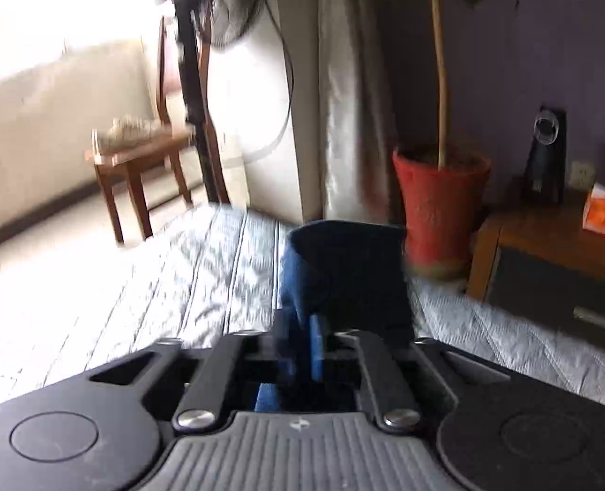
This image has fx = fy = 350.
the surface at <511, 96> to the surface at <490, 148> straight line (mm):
174
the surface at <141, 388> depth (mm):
63
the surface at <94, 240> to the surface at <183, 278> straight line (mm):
1344
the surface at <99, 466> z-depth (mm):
40
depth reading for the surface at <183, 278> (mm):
318
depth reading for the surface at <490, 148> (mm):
898
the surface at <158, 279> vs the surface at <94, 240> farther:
surface at <94, 240>
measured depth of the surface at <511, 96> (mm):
791
